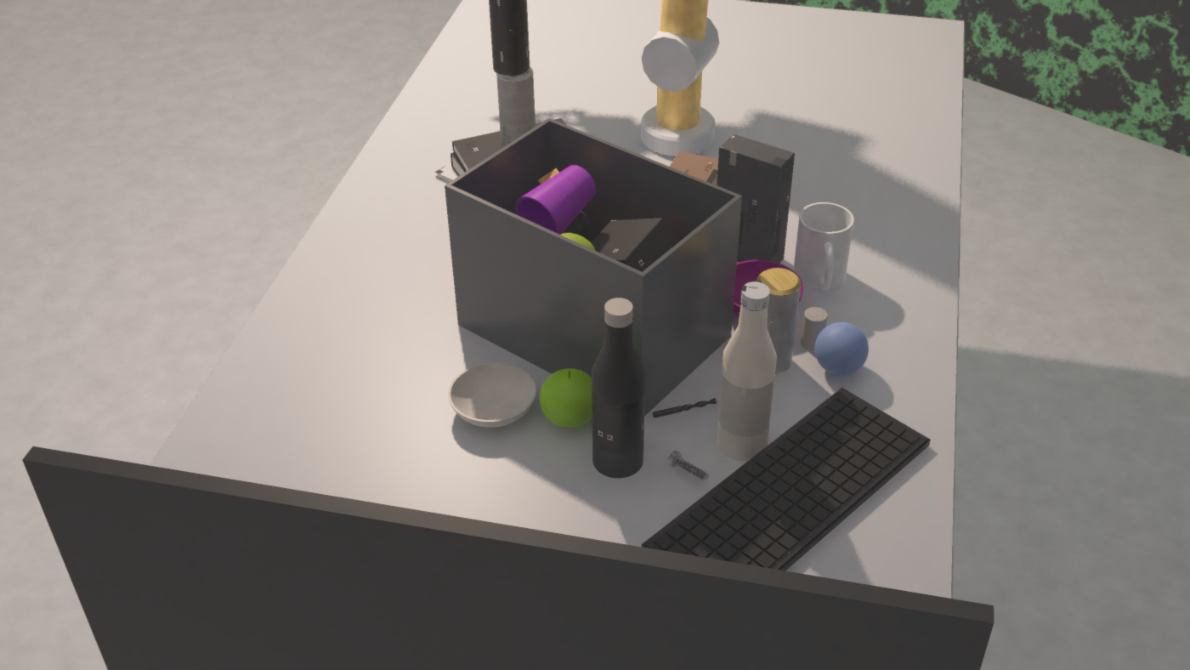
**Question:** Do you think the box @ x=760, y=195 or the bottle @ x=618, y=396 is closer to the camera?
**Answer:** The bottle sits closer.

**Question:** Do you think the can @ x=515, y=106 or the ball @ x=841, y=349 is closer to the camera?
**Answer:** The ball sits closer.

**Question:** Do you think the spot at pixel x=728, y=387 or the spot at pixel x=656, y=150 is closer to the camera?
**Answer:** The spot at pixel x=728, y=387 sits closer.

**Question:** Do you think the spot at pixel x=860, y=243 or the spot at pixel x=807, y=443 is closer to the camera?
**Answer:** The spot at pixel x=807, y=443 sits closer.

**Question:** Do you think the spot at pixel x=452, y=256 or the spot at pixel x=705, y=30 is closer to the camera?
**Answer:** The spot at pixel x=452, y=256 sits closer.

